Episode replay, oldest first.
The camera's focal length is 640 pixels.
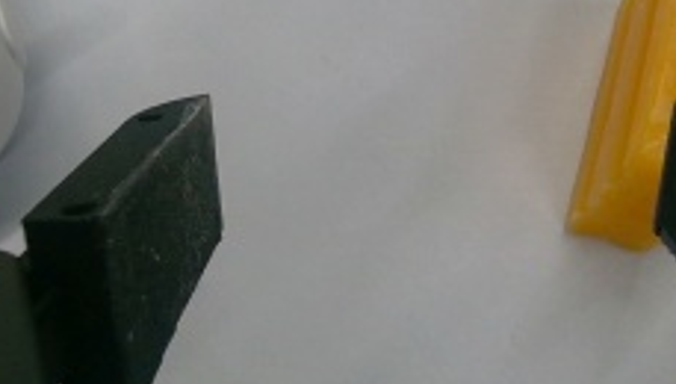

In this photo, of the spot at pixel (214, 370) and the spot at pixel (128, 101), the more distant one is the spot at pixel (128, 101).
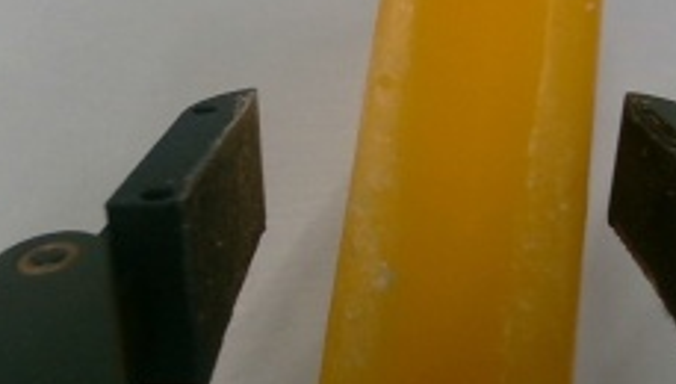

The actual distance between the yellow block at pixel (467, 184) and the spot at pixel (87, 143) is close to 0.110 m.
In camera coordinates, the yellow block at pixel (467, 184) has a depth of 0.079 m.
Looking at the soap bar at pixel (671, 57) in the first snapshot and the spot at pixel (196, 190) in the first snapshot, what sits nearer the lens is the spot at pixel (196, 190) in the first snapshot.
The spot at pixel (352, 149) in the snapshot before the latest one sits 0.240 m from the camera.
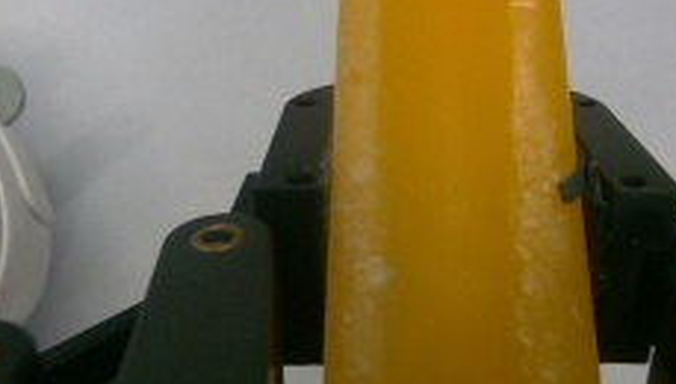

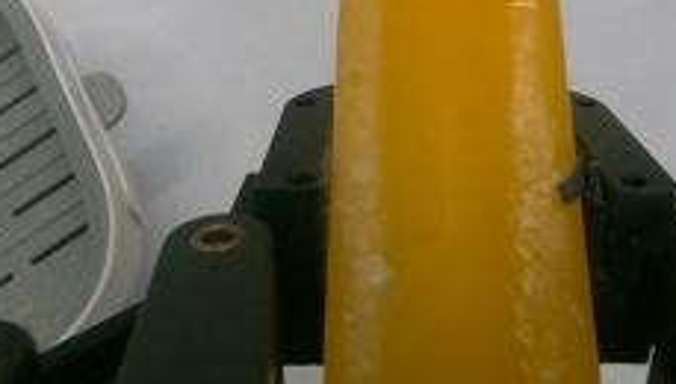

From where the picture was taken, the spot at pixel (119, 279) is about 0.186 m away.
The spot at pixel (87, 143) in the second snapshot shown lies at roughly 0.158 m from the camera.
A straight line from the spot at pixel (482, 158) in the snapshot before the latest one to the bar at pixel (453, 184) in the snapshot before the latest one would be 0.005 m long.
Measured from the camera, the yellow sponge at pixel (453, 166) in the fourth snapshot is 0.079 m away.
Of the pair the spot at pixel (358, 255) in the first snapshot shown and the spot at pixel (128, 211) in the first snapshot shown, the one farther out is the spot at pixel (358, 255) in the first snapshot shown.
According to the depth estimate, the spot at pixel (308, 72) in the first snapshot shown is 0.252 m from the camera.
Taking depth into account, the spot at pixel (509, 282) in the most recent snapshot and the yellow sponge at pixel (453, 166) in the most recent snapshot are 0.016 m apart.
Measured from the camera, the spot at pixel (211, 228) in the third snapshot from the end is 0.085 m away.
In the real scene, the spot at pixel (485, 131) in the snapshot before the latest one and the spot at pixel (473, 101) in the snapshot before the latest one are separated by 0.004 m, point to point.
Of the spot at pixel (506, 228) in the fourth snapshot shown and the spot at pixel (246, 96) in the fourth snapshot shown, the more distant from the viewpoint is the spot at pixel (246, 96) in the fourth snapshot shown.
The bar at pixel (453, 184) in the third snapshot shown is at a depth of 0.079 m.
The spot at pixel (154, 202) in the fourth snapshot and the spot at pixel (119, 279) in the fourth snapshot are 0.056 m apart.
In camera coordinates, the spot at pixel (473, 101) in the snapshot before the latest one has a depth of 0.082 m.
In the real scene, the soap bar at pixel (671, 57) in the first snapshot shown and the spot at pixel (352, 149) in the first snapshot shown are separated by 0.114 m, point to point.
